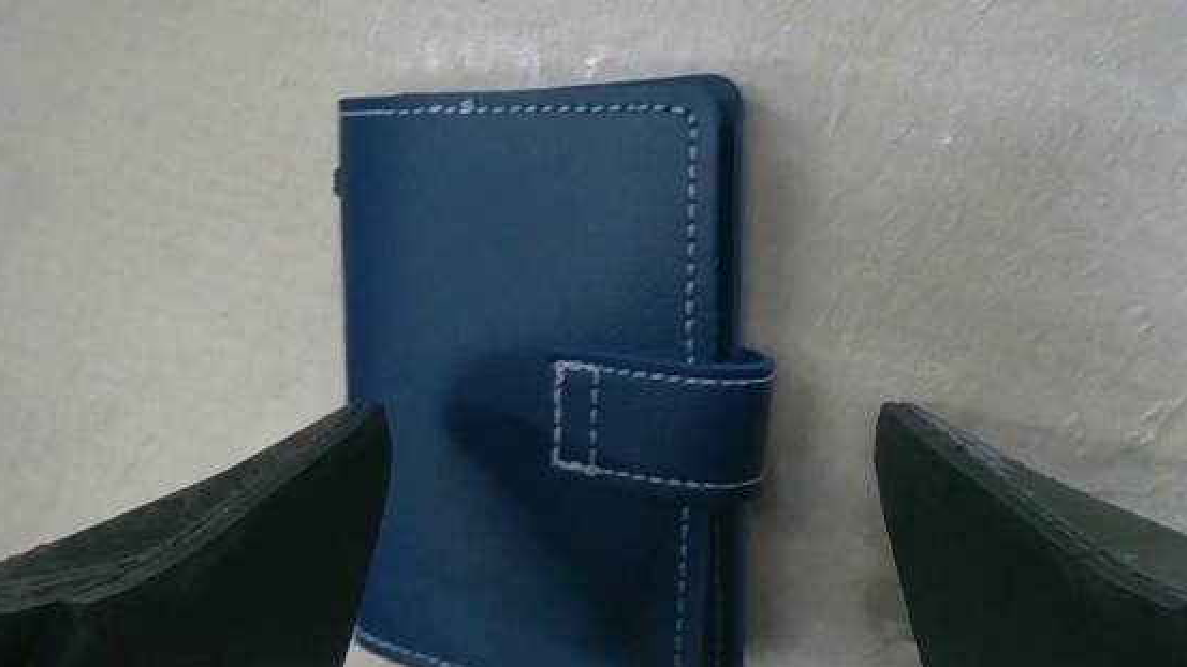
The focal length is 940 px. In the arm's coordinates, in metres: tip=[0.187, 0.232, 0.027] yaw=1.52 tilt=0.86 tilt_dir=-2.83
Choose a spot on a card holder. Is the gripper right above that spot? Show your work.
Card holder: pixel (557, 363)
Where the gripper would land: (628, 434)
Error right in the image ≈ -0.011 m
Error up in the image ≈ 0.011 m
Image right, in the arm's axes = (cos(yaw), sin(yaw)) = (cos(1.52), sin(1.52)) = (0.051, 0.999)
Image up, in the arm's axes = (-sin(yaw), cos(yaw)) = (-0.999, 0.051)
Move = error right × image right + error up × image up = -0.011 × (0.051, 0.999) + 0.011 × (-0.999, 0.051) = (-0.012, -0.010) m
Goal = tip + move = (0.187, 0.232) + (-0.012, -0.010) = (0.175, 0.222) m
Distance to move = √((-0.012)² + (-0.010)²) = 0.016 m
Lined up (within 0.02 m)? 0.016 < 0.02, so yes
